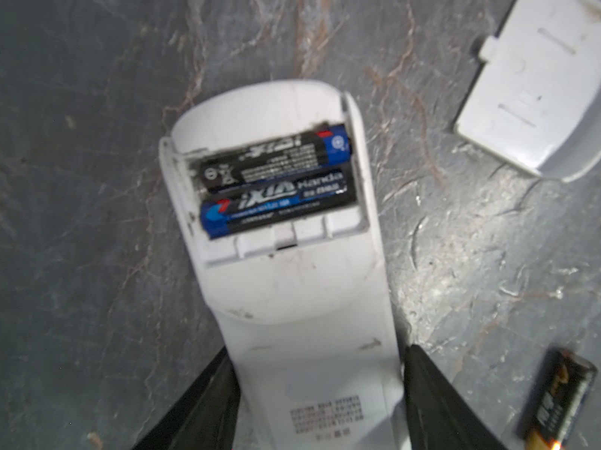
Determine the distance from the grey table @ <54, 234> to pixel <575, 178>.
0.178 m.

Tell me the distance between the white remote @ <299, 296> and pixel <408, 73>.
0.074 m.

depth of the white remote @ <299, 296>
0.074 m.

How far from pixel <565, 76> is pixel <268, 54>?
0.096 m.

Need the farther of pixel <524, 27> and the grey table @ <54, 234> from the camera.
The grey table @ <54, 234>.

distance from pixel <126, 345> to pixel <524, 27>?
0.175 m.

